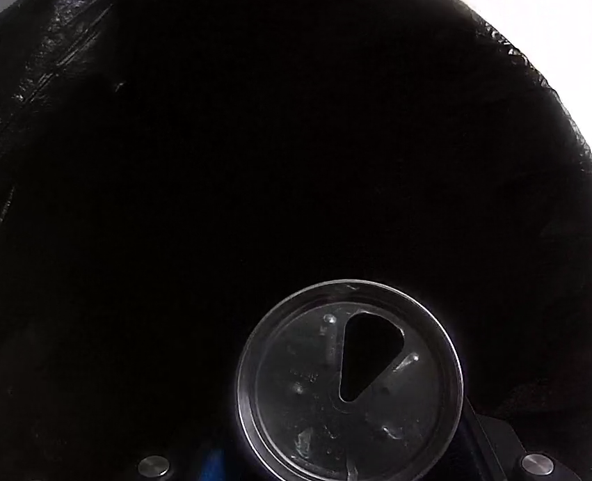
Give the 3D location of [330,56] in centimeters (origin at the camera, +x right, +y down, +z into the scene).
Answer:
(1.2, -7.0, 15.2)

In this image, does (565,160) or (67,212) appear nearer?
(565,160)

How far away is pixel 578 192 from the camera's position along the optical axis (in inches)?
4.86

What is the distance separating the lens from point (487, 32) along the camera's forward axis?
0.430ft

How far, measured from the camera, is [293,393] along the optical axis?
86 millimetres

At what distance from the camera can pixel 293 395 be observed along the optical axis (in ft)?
0.282

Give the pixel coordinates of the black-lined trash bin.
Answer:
(68, 151)

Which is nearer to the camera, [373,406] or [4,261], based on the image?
[373,406]

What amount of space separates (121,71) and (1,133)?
1.97 inches

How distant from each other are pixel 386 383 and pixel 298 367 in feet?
0.063

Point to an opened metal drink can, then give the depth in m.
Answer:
(347, 401), 0.087 m

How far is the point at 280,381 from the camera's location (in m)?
0.087

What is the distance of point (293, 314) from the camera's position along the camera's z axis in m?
0.093

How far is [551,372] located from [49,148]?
0.616 feet

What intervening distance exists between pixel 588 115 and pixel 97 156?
1.992 ft

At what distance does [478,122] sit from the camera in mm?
145

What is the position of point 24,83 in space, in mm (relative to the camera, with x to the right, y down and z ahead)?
(-97, -57, 123)

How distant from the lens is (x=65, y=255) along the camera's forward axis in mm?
153

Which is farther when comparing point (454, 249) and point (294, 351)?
point (454, 249)
